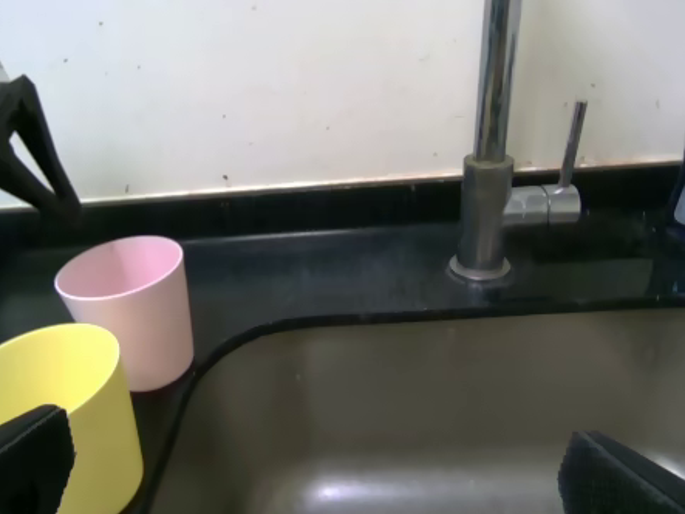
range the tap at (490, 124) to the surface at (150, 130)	29.8 cm.
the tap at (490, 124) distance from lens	37.3 cm.
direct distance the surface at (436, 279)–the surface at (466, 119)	15.4 cm.
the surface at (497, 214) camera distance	39.6 cm.
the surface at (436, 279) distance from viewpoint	42.4 cm.
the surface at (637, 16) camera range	44.3 cm.
